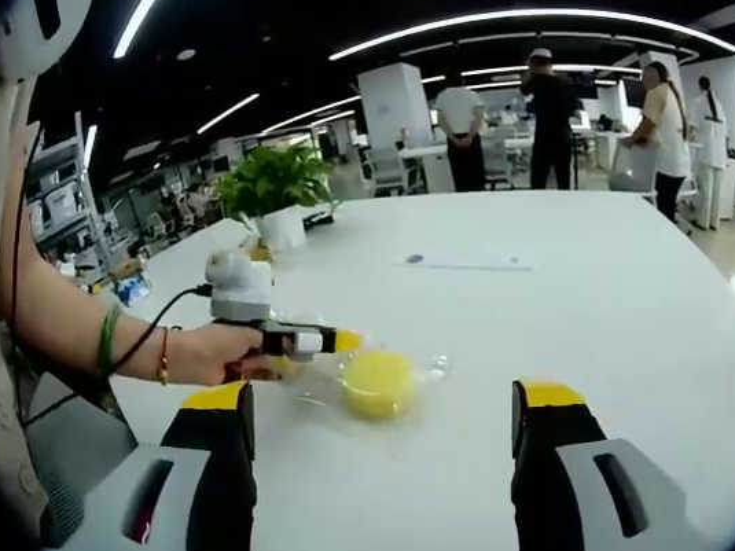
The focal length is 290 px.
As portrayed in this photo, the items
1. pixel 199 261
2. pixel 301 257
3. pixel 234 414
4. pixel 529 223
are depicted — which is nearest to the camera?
pixel 234 414

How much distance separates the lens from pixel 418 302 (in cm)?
46.8

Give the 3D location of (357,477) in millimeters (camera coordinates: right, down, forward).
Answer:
(-12, 190, 225)

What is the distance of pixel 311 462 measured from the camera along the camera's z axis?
0.248 meters

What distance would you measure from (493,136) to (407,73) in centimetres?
313.4

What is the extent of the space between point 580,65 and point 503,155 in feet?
13.600

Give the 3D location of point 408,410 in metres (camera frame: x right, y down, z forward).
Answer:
(0.043, 0.146, 0.288)

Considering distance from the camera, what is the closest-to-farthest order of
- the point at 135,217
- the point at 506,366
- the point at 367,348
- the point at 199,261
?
the point at 506,366, the point at 367,348, the point at 199,261, the point at 135,217

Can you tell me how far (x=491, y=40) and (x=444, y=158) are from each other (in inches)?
131.58

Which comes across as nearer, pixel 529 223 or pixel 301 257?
pixel 529 223

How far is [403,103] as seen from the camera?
4763 millimetres

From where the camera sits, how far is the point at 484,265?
52.5 centimetres

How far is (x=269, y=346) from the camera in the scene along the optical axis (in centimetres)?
29.8

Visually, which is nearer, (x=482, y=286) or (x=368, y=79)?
(x=482, y=286)

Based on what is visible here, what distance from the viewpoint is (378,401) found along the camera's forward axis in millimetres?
280

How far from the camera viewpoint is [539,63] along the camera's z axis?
5.748ft

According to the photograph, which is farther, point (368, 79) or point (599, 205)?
point (368, 79)

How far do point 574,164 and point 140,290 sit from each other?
3688 mm

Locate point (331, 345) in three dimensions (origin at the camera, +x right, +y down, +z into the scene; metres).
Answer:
(-0.042, 0.082, 0.331)

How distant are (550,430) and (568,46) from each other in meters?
6.586

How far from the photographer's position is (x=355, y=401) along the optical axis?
0.291 meters

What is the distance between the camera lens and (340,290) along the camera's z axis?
57.2 centimetres

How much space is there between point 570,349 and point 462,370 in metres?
0.142
